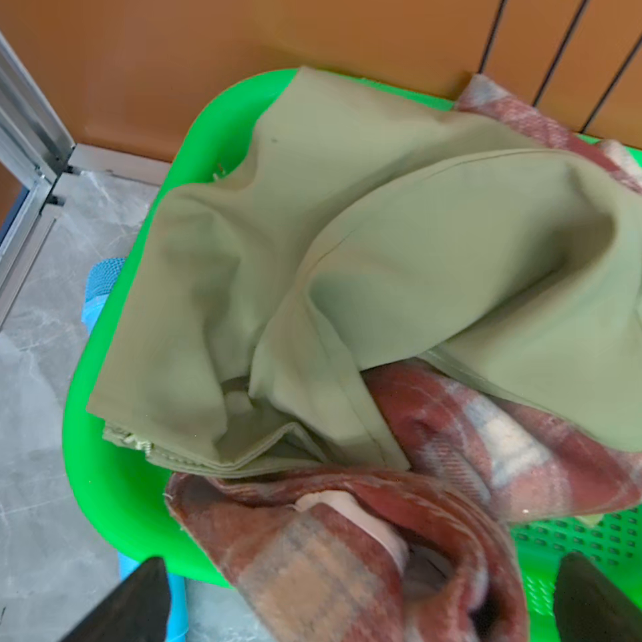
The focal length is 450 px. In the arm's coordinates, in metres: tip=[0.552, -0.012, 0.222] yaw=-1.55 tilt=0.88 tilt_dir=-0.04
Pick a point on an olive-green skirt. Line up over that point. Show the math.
Olive-green skirt: at (400, 264)
Going straight down, the gripper lands at: (348, 565)
Offset right in the image ~ 0.023 m
Offset up in the image ~ 0.115 m
Image right, in the arm's axes = (cos(yaw), sin(yaw)) = (cos(-1.55), sin(-1.55)) = (0.021, -1.000)
Image up, in the arm's axes = (-sin(yaw), cos(yaw)) = (1.000, 0.021)
Move = offset right * image right + offset up * image up = 0.023 * (0.021, -1.000) + 0.115 * (1.000, 0.021) = (0.115, -0.021) m
Goal = tip + move = (0.552, -0.012) + (0.115, -0.021) = (0.667, -0.033) m
Length of the move = sqrt(0.115**2 + (-0.021)**2) = 0.117 m
Lined up before the move (within 0.02 m)? 0.117 >= 0.02, so no
